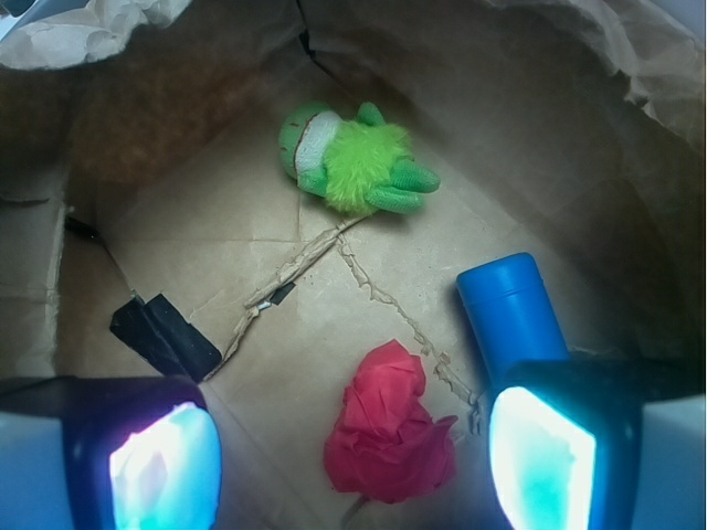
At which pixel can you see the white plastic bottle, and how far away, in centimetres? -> I can't find the white plastic bottle in this picture.
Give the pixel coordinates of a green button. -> The camera can't see the green button from here.
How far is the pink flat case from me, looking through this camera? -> I'd need a view that shows the pink flat case, and this one doesn't.
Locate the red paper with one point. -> (387, 430)
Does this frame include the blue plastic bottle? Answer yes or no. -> Yes
